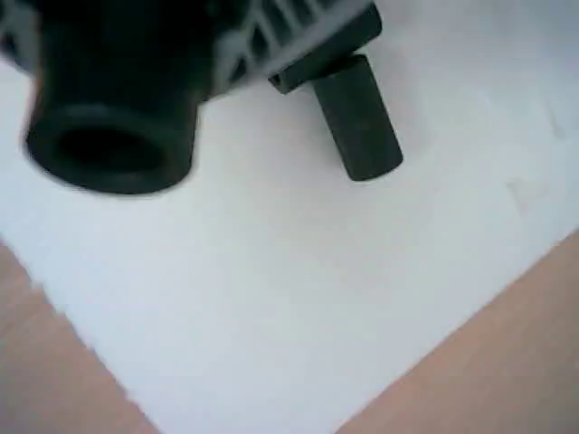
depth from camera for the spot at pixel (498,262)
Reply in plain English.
By my estimate, the spot at pixel (498,262) is 227 millimetres from the camera.
